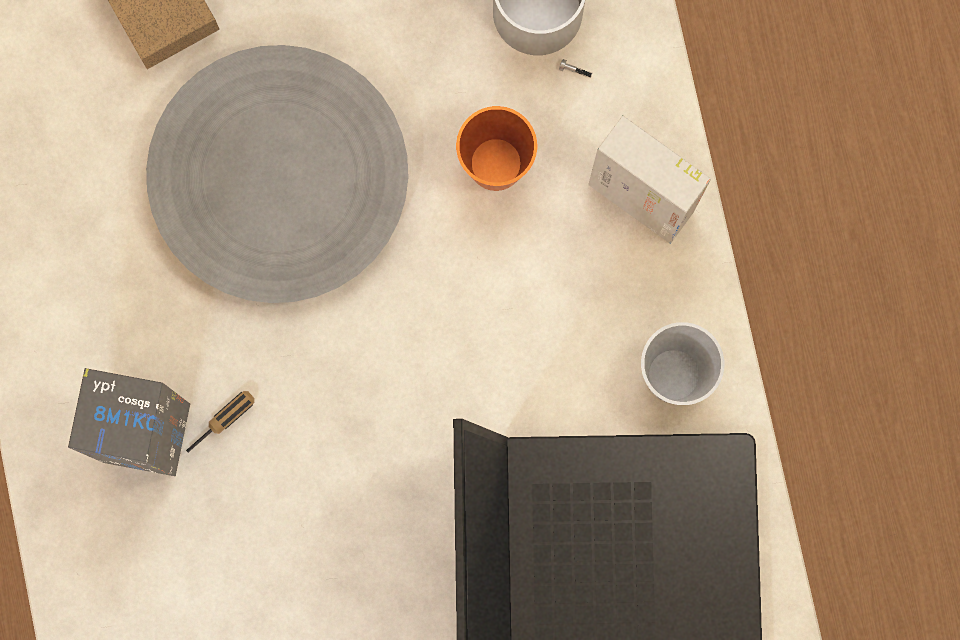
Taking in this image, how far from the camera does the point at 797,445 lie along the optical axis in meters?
3.166

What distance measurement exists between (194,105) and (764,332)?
115.4 centimetres

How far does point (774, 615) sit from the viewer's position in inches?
87.22

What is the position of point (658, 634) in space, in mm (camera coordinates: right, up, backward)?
(165, -291, -2201)

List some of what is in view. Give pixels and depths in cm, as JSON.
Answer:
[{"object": "cup", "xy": [496, 147], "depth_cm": 226.7}, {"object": "screwdriver", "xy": [228, 415], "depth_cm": 222.3}]

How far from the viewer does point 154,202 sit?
2241 millimetres

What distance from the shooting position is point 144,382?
80.40 inches

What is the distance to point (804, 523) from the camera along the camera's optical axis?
3.152 metres

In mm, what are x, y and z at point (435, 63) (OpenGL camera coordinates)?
(-43, 246, -2282)

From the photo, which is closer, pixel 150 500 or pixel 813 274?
pixel 150 500

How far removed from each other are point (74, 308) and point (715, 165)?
1208 mm

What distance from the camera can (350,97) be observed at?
2262 millimetres

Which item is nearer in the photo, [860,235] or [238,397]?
[238,397]

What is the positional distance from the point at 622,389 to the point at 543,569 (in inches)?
7.32

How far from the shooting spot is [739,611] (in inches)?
86.77

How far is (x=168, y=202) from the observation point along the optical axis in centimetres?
224.7

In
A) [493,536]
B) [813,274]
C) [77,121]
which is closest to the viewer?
[493,536]

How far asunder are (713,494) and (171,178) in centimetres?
59.1
